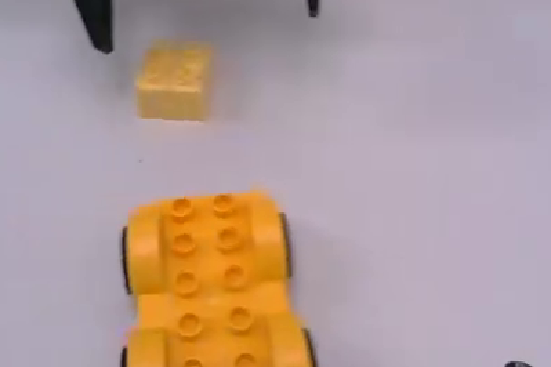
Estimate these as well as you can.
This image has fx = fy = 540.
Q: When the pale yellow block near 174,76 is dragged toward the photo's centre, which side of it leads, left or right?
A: right
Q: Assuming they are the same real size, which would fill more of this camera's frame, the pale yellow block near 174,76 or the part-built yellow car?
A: the part-built yellow car
